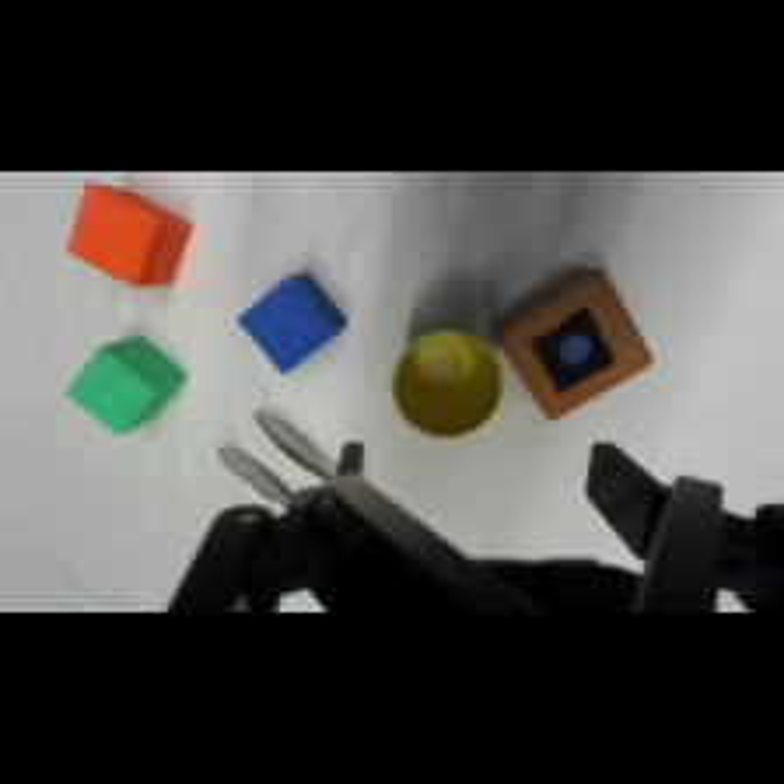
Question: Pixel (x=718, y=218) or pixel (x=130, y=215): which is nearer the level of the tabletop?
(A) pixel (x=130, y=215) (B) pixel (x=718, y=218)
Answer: (B) pixel (x=718, y=218)

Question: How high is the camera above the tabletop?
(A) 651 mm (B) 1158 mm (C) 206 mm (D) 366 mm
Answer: (D) 366 mm

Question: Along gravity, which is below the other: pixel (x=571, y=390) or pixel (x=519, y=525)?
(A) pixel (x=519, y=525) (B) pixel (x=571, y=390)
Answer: (A) pixel (x=519, y=525)

